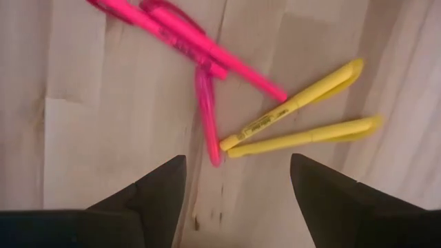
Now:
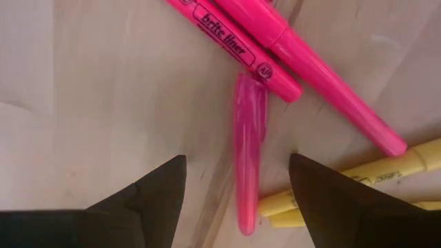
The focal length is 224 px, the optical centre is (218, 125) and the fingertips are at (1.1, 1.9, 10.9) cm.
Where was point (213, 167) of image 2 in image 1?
[191, 125]
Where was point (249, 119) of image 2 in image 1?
[205, 95]
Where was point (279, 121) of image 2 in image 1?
[221, 93]
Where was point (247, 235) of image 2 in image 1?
[217, 167]
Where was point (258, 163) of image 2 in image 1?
[215, 121]
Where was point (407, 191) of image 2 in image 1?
[304, 126]
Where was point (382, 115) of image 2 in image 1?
[273, 81]
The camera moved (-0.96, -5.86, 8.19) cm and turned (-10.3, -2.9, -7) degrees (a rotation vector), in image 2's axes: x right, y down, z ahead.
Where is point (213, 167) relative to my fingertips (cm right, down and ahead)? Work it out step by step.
Match in image 1: (191, 125)
Lens distortion: small
Without the rotation = (191, 125) rotated by (10.3, 2.9, 7) degrees = (205, 82)
Shift in y = 82 - 167 = -85 px
Pixels from centre = 82 - 125 = -43 px
Depth = (focal length * move down - pixels from centre * move ahead) / shift = (224 * (-5.86) - (-43) * 8.19) / (-85) = (-1312.64 - (-352.17)) / (-85) = -960.47 / (-85) = 11.3 cm
Right of the camera = (x - centre x) * depth / focal length = (213 - 218) * 11.3 / 224 = -0.3 cm
Down from the camera = (y - centre y) * depth / focal length = (167 - 125) * 11.3 / 224 = 2.1 cm
From the fingertips = (right, down, depth) - fingertips = (-0.3, 2.1, 11.3) - (1.1, 1.9, 10.9) = (-1.4, 0.2, 0.4) cm
Between the fingers? yes
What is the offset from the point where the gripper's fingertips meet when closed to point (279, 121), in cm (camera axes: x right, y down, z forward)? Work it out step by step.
Match in image 1: (221, 93)
Lens distortion: small
Without the rotation = (221, 93) rotated by (10.3, 2.9, 7) degrees = (239, 52)
Shift in y = 52 - 121 = -69 px
Pixels from centre = 52 - 125 = -73 px
Depth = (focal length * move down - pixels from centre * move ahead) / shift = (224 * (-5.86) - (-73) * 8.19) / (-69) = (-1312.64 - (-597.87)) / (-69) = -714.77 / (-69) = 10.4 cm
Right of the camera = (x - centre x) * depth / focal length = (279 - 218) * 10.4 / 224 = 2.8 cm
Down from the camera = (y - centre y) * depth / focal length = (121 - 125) * 10.4 / 224 = -0.2 cm
From the fingertips = (right, down, depth) - fingertips = (2.8, -0.2, 10.4) - (1.1, 1.9, 10.9) = (1.7, -2.1, -0.5) cm
Between the fingers? no
